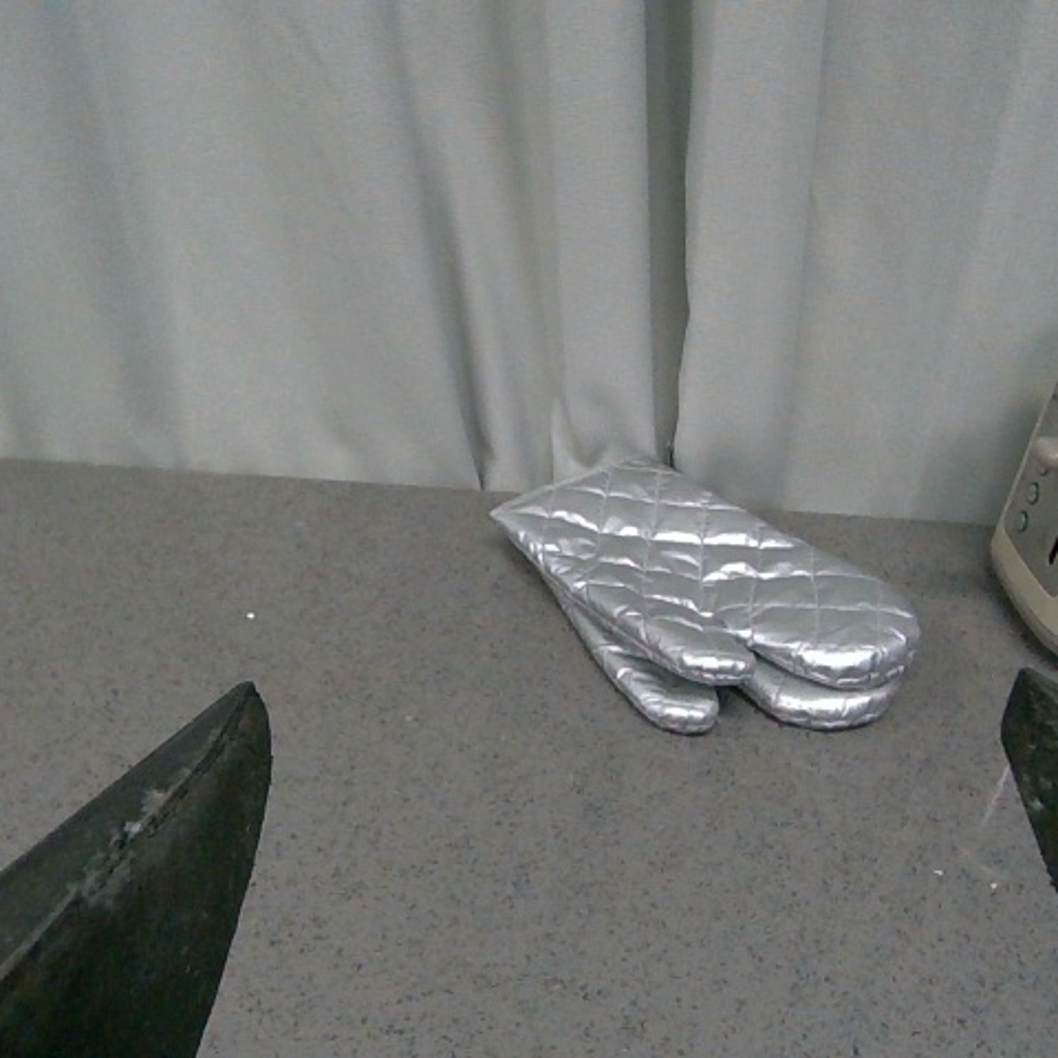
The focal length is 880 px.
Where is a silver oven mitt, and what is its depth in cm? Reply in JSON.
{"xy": [693, 585], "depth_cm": 55.3}
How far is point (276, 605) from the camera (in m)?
0.58
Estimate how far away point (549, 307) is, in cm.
62.9
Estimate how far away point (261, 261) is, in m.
0.62
